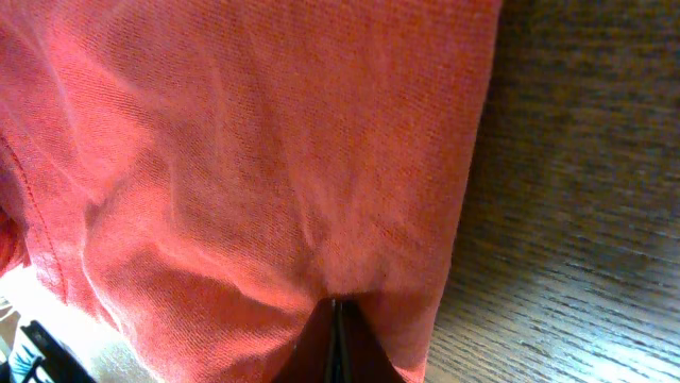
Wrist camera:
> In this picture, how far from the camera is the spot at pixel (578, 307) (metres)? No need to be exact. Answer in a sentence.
The depth is 0.06 m.
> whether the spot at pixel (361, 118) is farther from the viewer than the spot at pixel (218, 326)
Nope
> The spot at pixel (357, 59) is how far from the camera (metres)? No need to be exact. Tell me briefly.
Around 0.07 m.
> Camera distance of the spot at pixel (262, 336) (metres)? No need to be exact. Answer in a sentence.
I'd estimate 0.12 m.
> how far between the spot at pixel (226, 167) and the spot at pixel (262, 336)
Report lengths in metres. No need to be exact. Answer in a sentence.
I'd say 0.06 m.
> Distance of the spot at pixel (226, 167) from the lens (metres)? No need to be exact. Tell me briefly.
Maybe 0.10 m.
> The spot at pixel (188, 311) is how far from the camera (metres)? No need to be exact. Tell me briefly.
Looks like 0.13 m.
